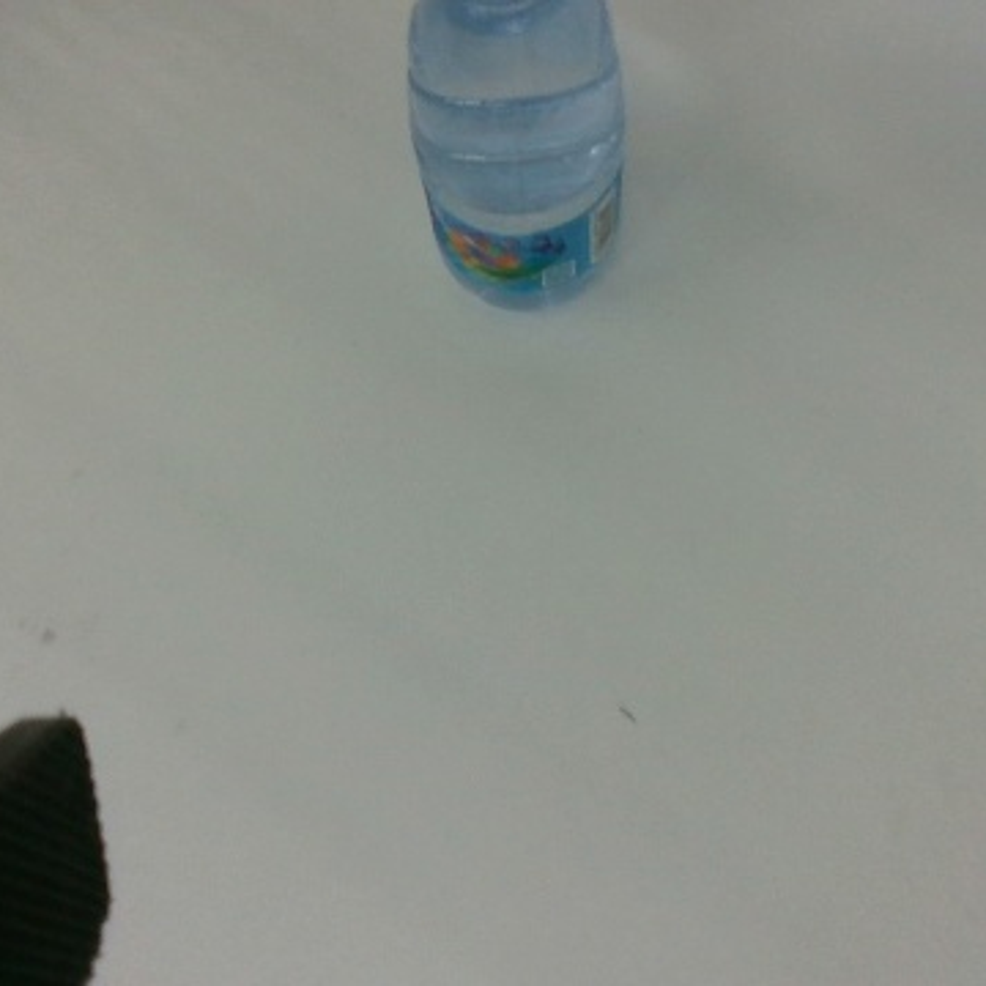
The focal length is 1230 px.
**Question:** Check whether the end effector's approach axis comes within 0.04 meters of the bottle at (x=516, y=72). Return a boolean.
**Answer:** False

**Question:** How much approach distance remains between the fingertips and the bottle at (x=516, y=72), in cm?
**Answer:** 26.2 centimeters

